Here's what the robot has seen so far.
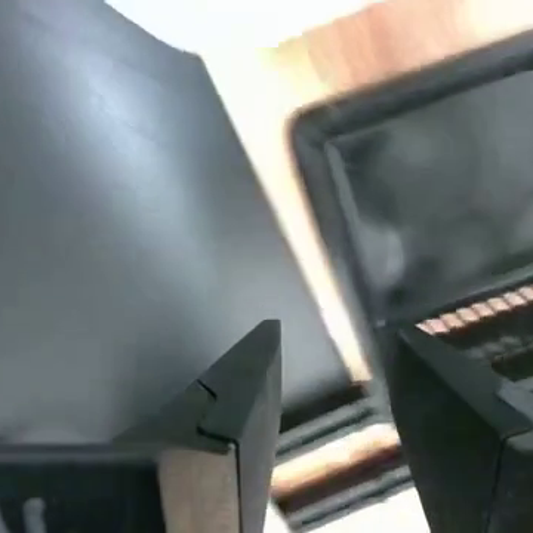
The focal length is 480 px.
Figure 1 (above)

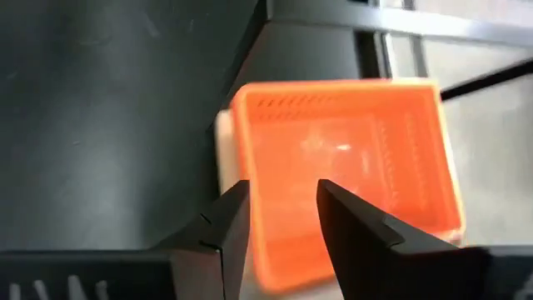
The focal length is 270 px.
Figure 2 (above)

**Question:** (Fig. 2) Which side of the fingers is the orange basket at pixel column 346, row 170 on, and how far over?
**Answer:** Right: 6.1 cm

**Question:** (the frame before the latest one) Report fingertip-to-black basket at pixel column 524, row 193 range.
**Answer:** 18.9 cm

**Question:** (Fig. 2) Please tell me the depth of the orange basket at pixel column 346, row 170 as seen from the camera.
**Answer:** 24.4 cm

